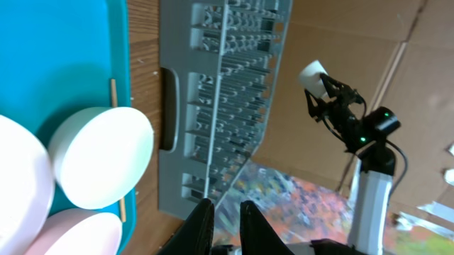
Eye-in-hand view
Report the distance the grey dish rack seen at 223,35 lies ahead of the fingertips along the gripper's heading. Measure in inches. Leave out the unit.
10.6

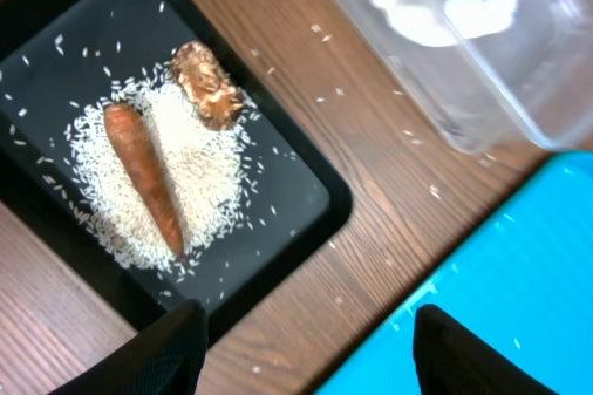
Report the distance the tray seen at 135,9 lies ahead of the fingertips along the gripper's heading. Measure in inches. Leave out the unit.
9.8

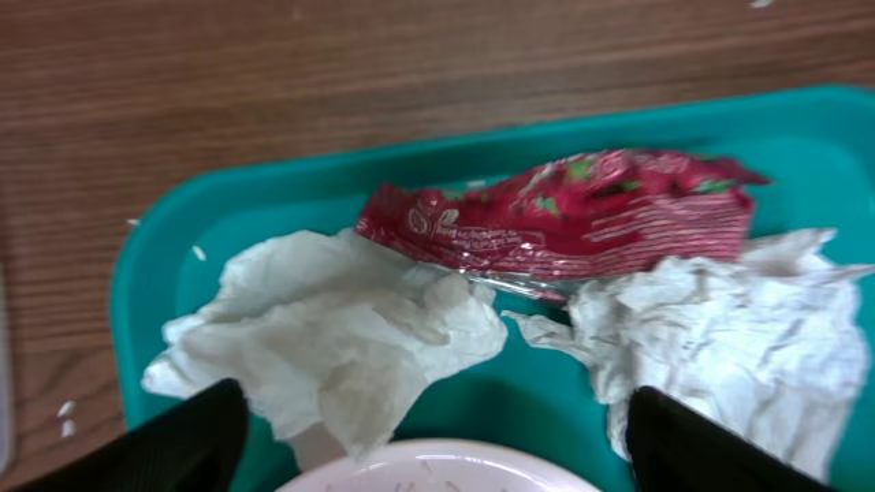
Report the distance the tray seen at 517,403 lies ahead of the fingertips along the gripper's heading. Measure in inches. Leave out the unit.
2.2

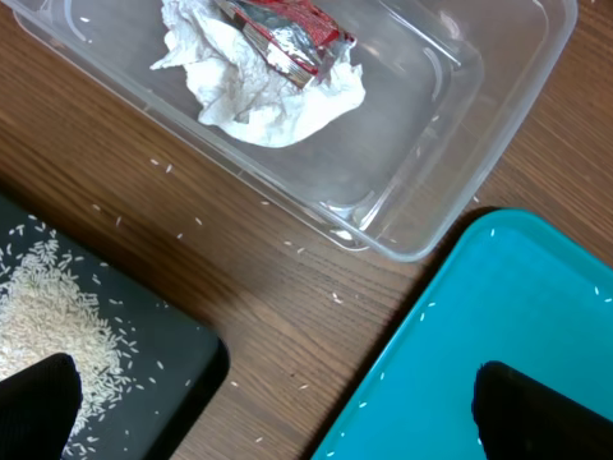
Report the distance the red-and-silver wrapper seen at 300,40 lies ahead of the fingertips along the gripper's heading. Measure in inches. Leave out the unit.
8.8

